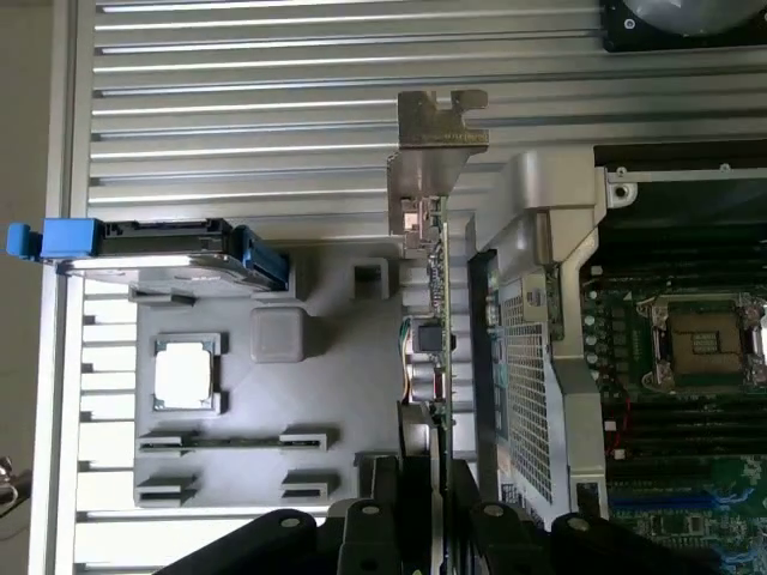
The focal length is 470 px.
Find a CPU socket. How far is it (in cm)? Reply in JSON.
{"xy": [707, 334], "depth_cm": 36.3}
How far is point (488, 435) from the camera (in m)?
0.362
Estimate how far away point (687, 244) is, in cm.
36.9
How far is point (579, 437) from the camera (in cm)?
21.2
